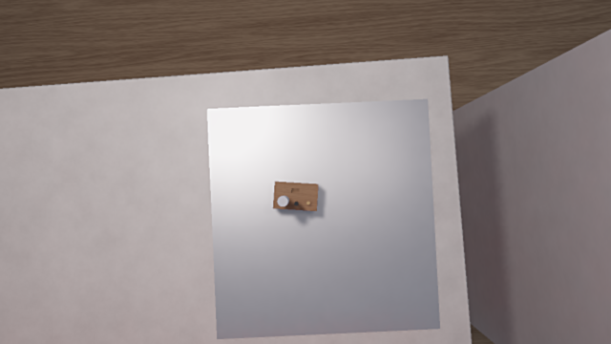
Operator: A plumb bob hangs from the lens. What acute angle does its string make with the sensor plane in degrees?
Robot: 88
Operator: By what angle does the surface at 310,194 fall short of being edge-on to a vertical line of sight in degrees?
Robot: 90
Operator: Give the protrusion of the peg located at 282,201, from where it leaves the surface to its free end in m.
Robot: 0.06
